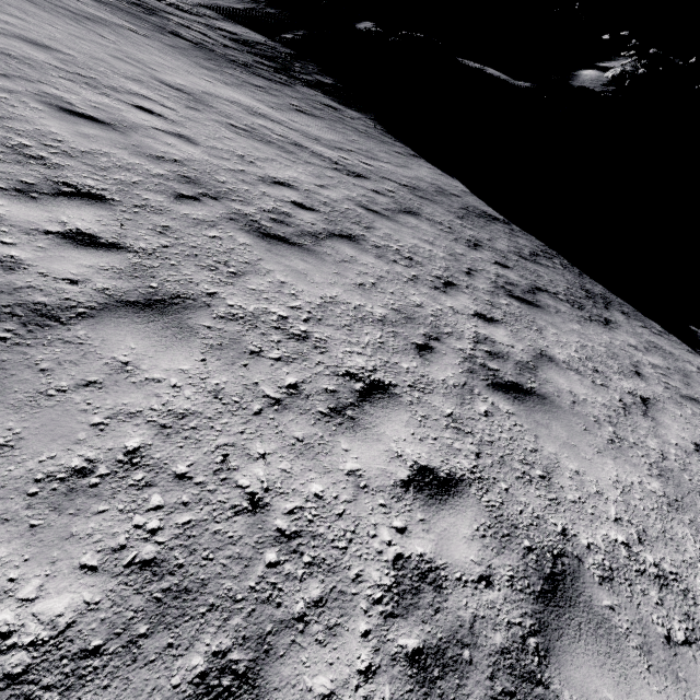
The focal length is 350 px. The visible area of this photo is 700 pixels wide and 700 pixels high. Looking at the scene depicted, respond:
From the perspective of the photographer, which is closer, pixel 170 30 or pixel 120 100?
pixel 120 100

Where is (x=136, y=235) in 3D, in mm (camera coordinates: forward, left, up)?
(3992, 2439, 1304)

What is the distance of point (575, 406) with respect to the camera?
516 centimetres

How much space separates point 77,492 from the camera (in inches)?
75.7

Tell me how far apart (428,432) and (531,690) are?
1855mm

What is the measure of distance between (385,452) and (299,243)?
381 cm

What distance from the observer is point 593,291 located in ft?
37.9

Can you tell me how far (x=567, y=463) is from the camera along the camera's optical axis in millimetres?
4000

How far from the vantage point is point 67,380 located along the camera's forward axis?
2381 millimetres

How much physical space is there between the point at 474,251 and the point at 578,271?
544cm

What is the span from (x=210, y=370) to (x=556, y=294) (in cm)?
973

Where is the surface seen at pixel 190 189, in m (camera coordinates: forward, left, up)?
(5.47, 2.49, 2.50)

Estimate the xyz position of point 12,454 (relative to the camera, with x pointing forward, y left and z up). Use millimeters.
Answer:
(1936, 1866, -578)

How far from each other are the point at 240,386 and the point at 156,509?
112cm

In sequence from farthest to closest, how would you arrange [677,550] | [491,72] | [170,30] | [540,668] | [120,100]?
[491,72] → [170,30] → [120,100] → [677,550] → [540,668]

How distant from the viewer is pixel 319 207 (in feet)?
24.0

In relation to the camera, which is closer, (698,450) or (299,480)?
(299,480)

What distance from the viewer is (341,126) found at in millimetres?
14719

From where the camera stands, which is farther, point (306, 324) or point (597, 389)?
point (597, 389)

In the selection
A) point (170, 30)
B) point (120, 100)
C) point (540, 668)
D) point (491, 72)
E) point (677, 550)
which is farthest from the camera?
point (491, 72)

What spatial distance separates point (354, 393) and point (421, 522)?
129cm

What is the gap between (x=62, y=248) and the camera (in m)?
3.34

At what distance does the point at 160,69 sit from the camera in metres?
10.7
